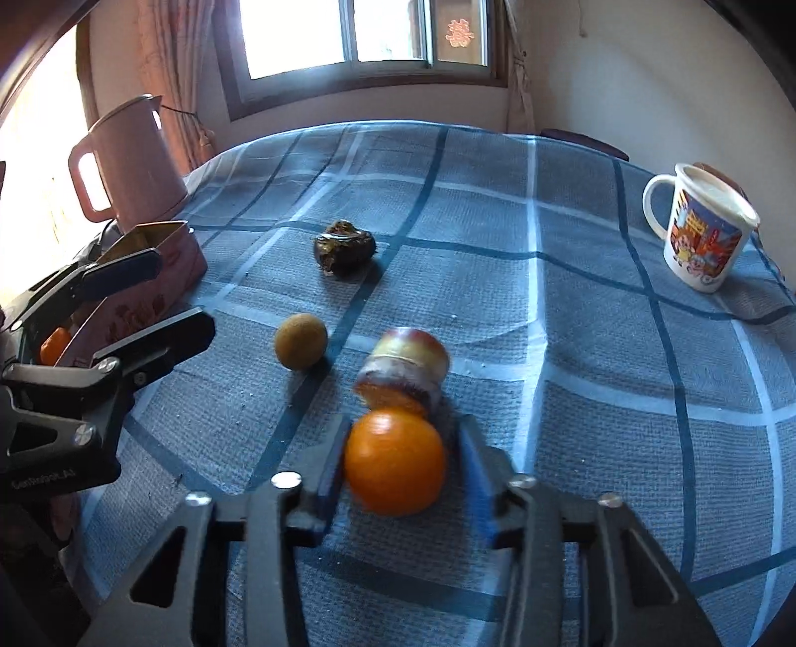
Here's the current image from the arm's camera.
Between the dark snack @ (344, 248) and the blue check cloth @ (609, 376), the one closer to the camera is the blue check cloth.
